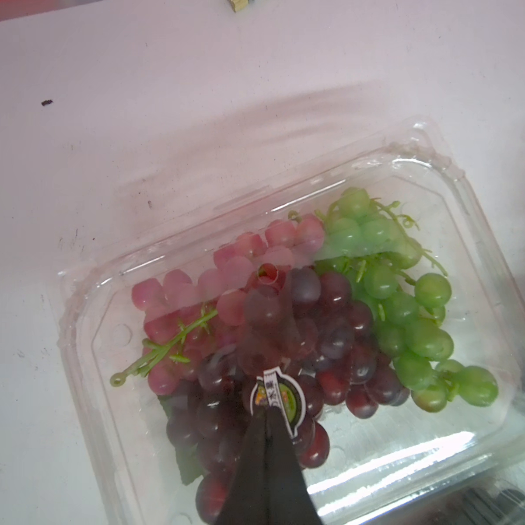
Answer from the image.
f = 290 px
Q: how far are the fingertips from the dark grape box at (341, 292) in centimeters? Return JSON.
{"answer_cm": 7.8}

